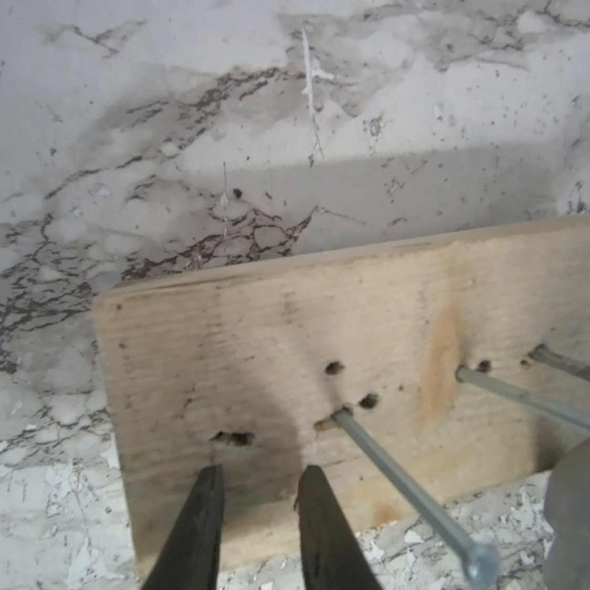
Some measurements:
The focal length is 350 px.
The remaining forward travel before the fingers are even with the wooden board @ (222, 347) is 1 centimeter.
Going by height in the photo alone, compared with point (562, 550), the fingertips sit higher.
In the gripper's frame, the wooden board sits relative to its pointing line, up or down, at 4 centimeters up.
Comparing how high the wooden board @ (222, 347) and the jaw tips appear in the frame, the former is higher.
